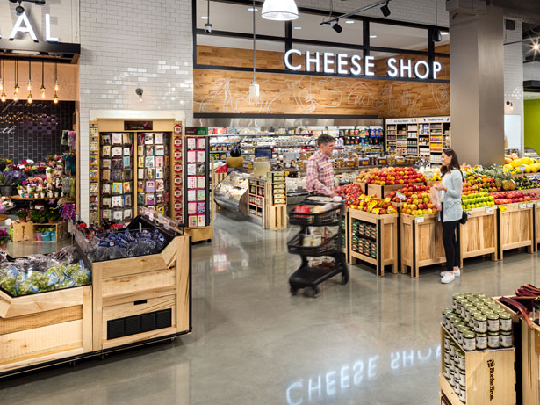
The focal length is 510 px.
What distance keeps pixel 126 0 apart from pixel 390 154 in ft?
31.6

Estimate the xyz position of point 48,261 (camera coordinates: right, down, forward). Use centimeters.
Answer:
(-188, 50, 494)

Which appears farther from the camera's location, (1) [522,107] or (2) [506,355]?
(1) [522,107]

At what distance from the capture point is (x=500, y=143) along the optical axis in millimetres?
9166

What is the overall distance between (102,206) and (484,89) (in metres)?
7.07

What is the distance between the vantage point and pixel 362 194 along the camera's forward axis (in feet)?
24.9

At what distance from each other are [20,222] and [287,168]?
5580mm

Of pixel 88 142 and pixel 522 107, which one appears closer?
pixel 88 142

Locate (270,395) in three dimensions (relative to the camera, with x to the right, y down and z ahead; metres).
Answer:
(0.03, 1.37, 3.77)

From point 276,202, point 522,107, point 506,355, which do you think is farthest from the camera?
point 522,107

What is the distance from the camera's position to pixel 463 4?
27.7 feet

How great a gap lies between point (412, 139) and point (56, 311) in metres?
12.9

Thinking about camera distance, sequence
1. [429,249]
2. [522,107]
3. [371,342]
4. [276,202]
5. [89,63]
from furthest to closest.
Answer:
1. [522,107]
2. [276,202]
3. [89,63]
4. [429,249]
5. [371,342]

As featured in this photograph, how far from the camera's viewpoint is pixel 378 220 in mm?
6657

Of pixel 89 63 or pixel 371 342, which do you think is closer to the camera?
pixel 371 342

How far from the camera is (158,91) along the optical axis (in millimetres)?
9330

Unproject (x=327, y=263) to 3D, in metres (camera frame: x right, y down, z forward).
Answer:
(0.78, 0.81, 6.78)

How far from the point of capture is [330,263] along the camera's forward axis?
6811mm

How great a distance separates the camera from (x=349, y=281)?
6.51 metres

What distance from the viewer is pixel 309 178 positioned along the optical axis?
668 centimetres

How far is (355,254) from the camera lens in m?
7.34

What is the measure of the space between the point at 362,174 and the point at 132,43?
14.8 ft

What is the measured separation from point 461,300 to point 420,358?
1.28 m
